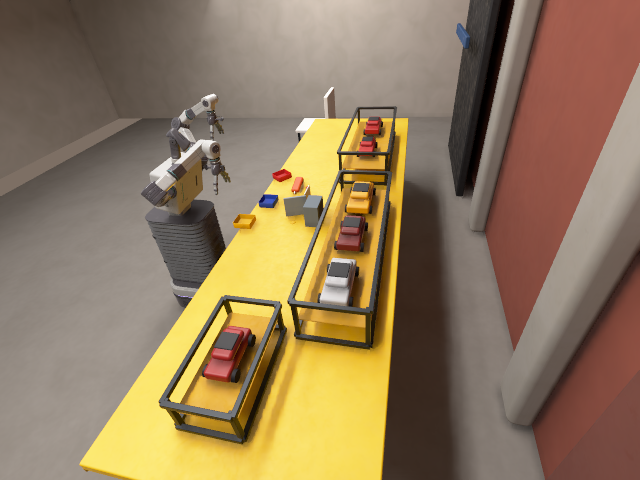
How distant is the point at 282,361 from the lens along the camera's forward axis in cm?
156.0

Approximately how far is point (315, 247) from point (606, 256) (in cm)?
142.8

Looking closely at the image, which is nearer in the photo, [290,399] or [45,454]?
[290,399]

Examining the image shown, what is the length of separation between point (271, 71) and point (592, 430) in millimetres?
6501

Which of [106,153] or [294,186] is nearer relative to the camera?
[294,186]

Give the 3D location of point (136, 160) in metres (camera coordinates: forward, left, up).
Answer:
(5.526, 2.927, 1.268)

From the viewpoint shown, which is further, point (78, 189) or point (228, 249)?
point (78, 189)

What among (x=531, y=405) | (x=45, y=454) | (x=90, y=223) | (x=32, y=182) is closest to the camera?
(x=531, y=405)

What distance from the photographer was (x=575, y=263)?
1.327 m

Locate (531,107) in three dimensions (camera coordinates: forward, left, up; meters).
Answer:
(2.341, -1.429, 0.895)

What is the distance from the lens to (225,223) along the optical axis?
385.9 centimetres

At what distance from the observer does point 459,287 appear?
9.265ft

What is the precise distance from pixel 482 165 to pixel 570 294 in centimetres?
195.3

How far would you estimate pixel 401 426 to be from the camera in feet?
6.574

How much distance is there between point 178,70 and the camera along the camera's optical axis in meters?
6.551

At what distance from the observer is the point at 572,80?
1775 mm

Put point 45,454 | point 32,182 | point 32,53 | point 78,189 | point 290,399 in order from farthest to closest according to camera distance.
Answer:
point 32,53, point 32,182, point 78,189, point 45,454, point 290,399

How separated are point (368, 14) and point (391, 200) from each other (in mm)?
4230

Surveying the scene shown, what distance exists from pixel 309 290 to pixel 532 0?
235.0 centimetres

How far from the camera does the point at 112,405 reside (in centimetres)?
224.8

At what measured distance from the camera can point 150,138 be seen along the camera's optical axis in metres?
6.307

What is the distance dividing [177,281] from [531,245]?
2549mm

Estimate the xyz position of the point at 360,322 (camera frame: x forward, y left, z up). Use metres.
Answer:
(1.537, -0.180, -0.366)
